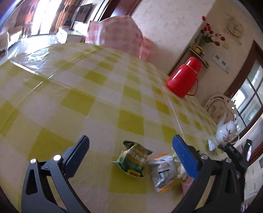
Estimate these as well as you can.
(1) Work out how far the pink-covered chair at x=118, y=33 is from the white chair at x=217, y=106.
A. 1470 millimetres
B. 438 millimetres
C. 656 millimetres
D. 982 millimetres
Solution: A
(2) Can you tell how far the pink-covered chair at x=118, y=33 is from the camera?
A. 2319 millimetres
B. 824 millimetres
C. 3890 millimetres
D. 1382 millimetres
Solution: B
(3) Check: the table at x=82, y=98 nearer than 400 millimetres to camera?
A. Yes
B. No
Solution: A
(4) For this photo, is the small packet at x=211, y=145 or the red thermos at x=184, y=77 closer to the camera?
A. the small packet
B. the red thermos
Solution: A
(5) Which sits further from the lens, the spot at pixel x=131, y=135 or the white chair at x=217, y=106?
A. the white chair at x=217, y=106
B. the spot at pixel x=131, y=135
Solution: A
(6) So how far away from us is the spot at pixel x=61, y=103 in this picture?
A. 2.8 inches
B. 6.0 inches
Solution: B
